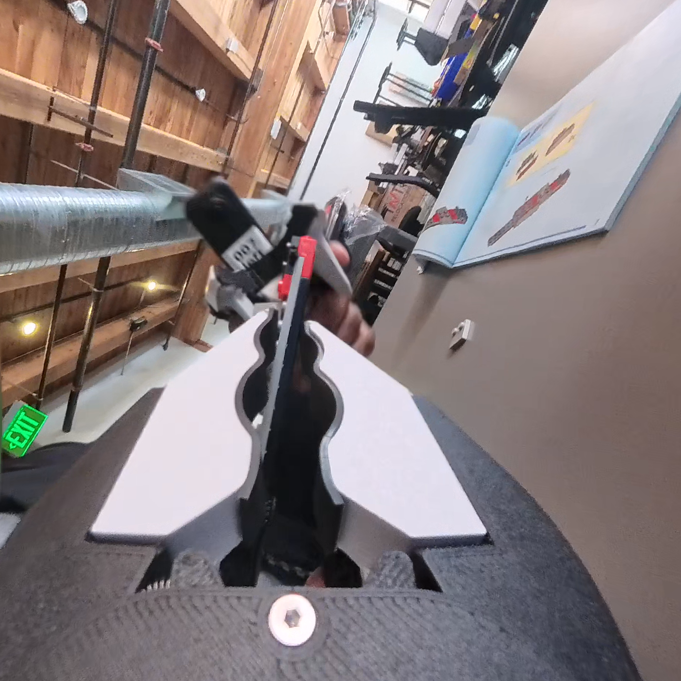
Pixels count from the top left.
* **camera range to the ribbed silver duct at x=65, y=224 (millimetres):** 2128
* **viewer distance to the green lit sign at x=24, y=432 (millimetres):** 2806
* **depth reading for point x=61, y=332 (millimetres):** 3956
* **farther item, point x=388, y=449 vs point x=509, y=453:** point x=509, y=453
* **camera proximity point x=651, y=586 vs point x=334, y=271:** point x=651, y=586
